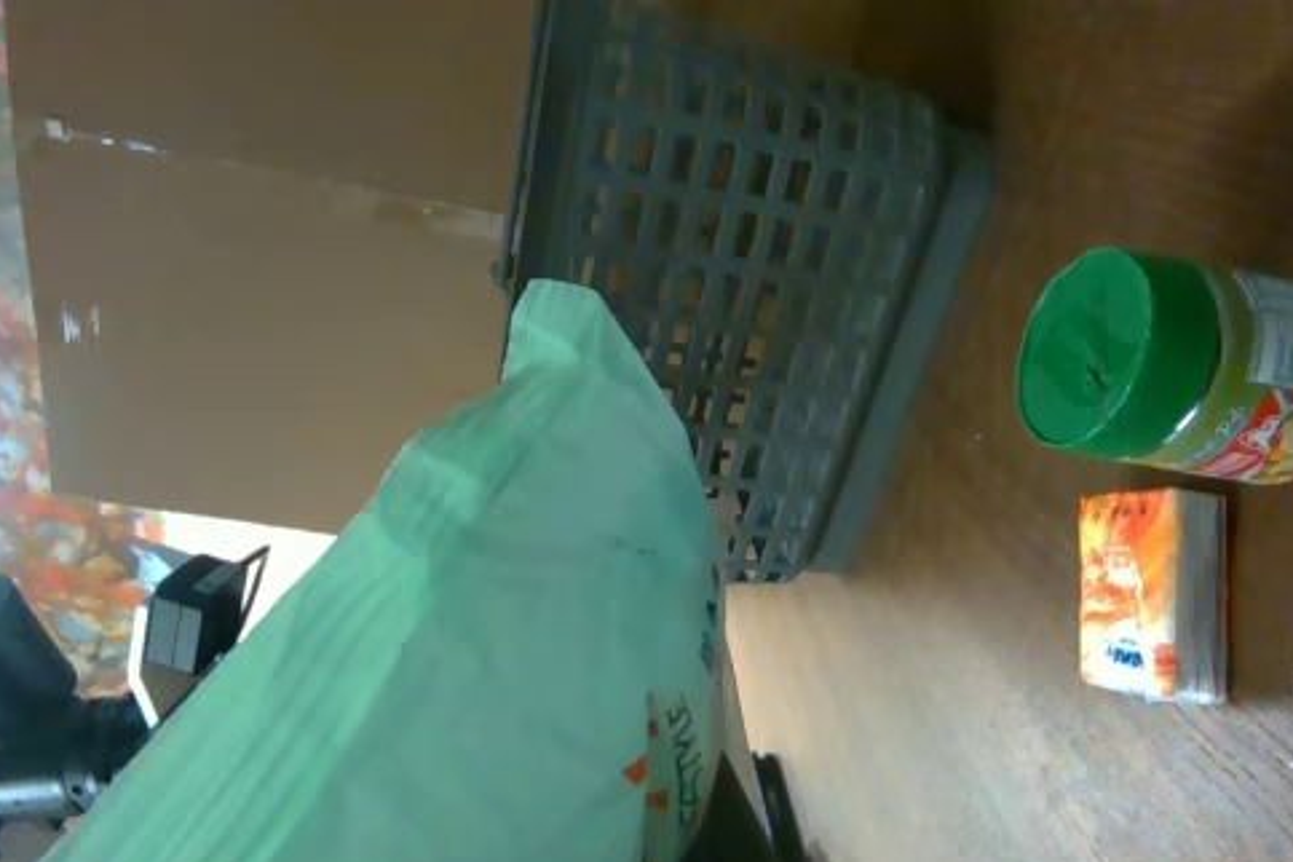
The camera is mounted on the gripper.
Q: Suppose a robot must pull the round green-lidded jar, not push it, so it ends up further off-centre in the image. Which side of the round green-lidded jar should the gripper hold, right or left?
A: right
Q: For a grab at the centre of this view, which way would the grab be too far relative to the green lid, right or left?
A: left
